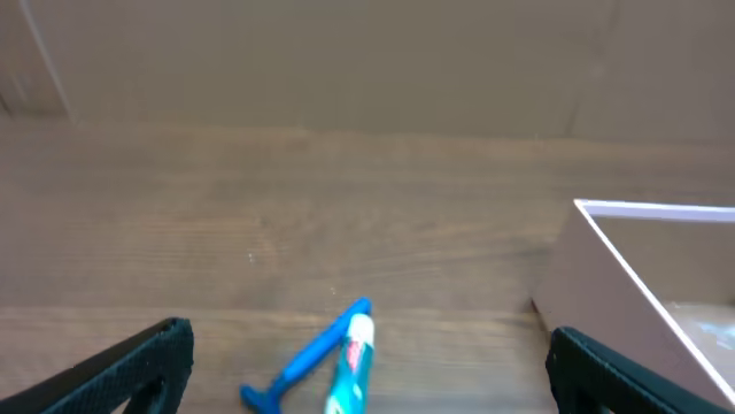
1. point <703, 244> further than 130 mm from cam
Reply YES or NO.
YES.
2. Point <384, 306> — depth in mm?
309 mm.
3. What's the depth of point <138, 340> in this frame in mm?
77 mm.
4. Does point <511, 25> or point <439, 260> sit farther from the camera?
Point <511, 25>.
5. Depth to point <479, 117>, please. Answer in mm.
600 mm.
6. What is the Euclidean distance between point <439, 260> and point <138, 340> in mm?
306 mm.
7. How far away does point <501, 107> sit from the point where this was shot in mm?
591 mm.
